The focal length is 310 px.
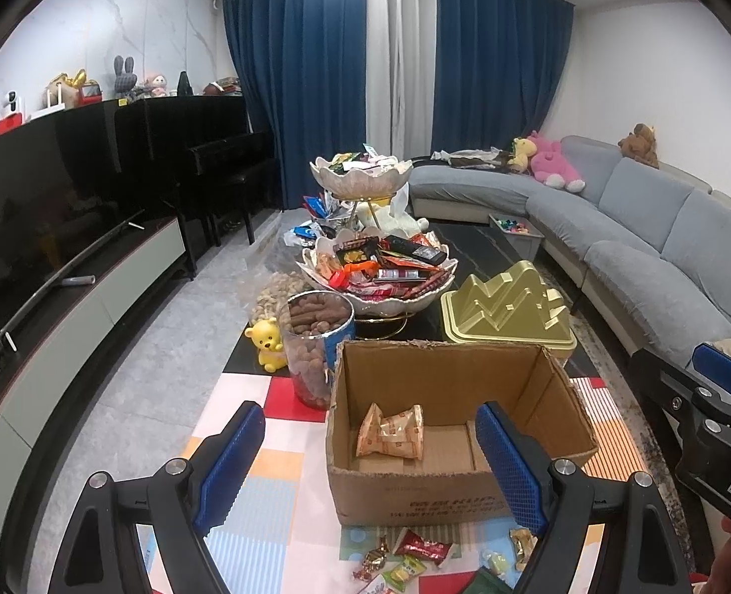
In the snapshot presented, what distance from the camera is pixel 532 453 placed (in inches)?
2.70

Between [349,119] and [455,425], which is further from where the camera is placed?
[349,119]

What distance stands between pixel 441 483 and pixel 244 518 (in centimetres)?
24.5

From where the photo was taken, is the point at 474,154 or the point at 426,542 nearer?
the point at 426,542

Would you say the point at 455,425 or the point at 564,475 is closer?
the point at 564,475

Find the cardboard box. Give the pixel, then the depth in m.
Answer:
(414, 502), 0.210 m

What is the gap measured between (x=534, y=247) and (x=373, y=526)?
1684 mm

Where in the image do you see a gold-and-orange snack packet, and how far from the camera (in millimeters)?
[391, 432], 320 millimeters

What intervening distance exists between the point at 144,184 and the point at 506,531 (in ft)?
6.50

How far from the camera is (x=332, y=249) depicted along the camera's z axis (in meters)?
0.61

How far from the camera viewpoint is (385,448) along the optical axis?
1.049 feet

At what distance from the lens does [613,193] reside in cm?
142.0

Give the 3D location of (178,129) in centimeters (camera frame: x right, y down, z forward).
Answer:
(-112.5, -103.9, 140.6)

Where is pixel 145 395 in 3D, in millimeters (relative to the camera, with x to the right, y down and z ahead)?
(-821, 345, 882)

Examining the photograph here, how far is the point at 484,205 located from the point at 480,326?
1593 millimetres

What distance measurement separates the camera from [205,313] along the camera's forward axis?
1.30 m

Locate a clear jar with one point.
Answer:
(316, 352)

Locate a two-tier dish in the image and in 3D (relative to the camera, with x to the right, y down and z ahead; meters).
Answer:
(378,278), at (0.021, -0.030, 0.486)

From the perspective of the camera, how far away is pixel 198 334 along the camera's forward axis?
46.06 inches

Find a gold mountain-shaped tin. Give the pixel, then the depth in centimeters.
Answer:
[508, 307], 37.2 centimeters

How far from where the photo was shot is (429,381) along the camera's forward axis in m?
0.33

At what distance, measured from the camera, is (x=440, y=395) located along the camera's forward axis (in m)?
0.34

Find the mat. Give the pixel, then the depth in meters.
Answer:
[254, 487], 0.304 meters
